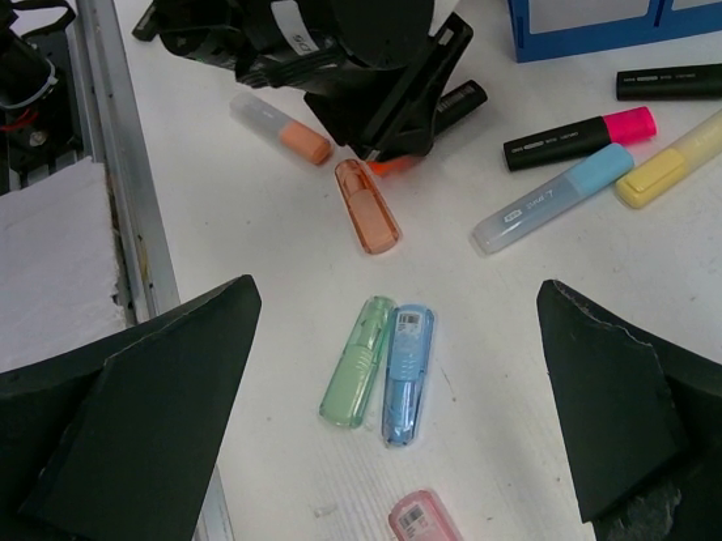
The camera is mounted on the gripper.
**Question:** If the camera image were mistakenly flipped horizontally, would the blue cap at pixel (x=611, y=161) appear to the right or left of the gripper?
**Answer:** left

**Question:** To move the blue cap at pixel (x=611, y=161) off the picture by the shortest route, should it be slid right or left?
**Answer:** right

